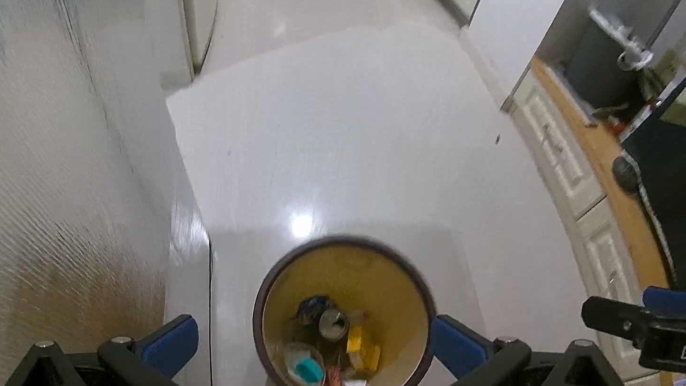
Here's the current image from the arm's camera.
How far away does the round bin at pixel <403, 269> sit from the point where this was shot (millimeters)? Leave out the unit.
497
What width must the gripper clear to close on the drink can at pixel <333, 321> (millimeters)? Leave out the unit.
53
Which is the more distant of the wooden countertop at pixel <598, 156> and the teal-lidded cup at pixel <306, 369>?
wooden countertop
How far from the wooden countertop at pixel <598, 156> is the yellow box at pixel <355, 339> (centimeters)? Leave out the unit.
80.0
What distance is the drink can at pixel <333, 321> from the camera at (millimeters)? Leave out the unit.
600
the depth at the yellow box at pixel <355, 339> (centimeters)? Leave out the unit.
58.3
